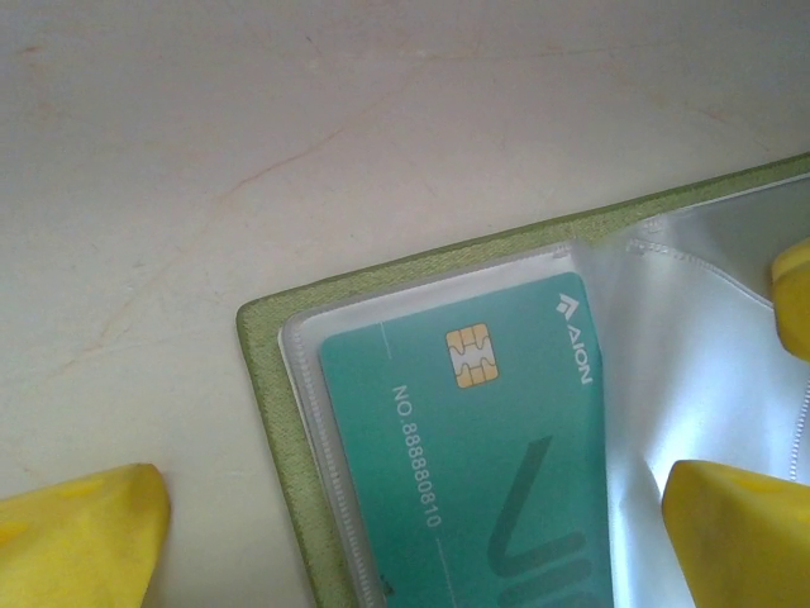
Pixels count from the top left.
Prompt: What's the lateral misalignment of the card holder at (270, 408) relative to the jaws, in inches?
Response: Around 1.1 inches to the left.

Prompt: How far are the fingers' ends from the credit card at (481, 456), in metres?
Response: About 0.014 metres from the credit card at (481, 456).

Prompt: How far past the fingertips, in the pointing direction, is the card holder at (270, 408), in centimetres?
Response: About 1.0 centimetres, forward only.

